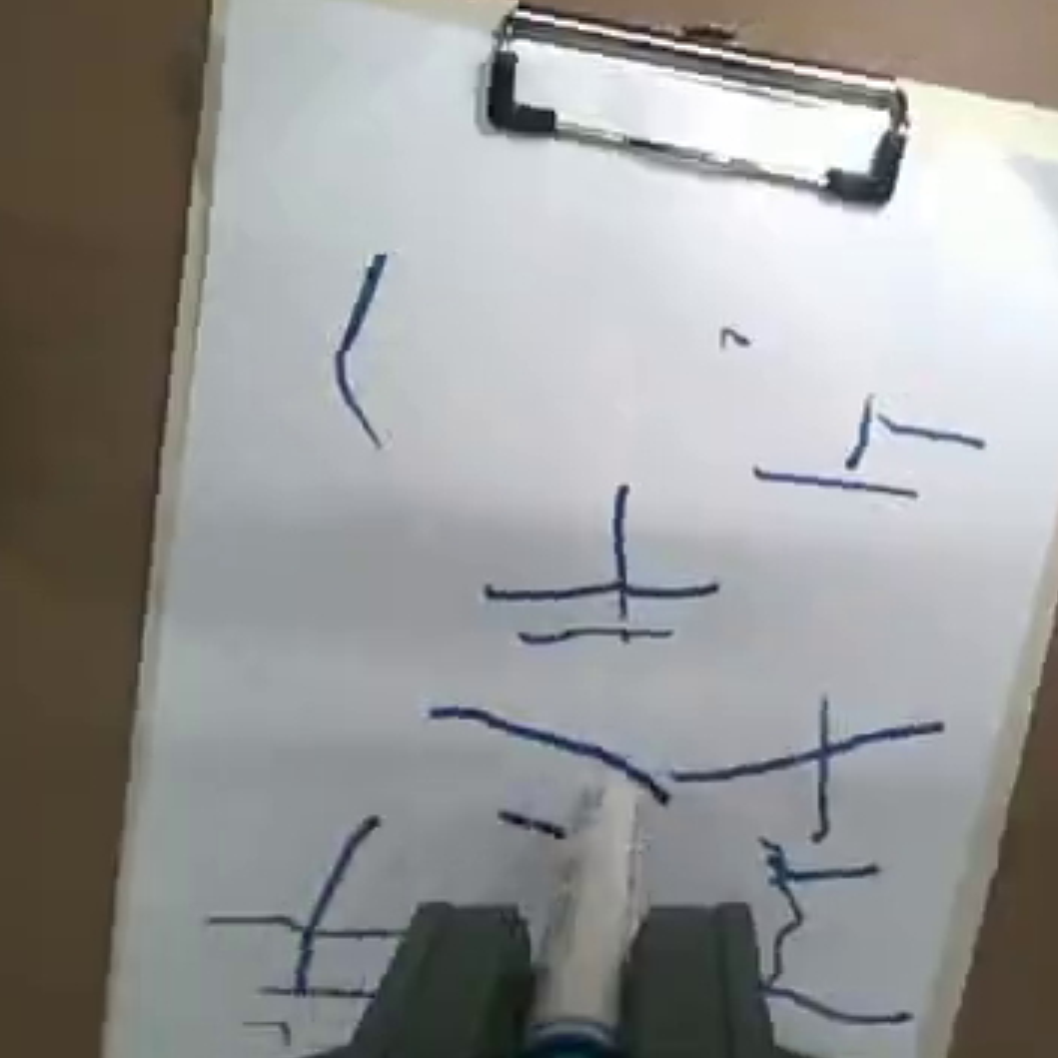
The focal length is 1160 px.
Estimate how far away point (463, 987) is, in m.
0.125
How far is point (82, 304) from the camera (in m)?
0.271
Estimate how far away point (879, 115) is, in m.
0.266
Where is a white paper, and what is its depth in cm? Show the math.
Location: (594, 322)
Endpoints: (160, 553), (1036, 670)
Apparent size = √((1036 − 160)² + (670 − 553)²) = 884 px
Physical size ≈ 22.0 cm
Distance from the camera = focal length × physical size / apparent size = 1160 × 22.0 / 884 = 28.9 cm
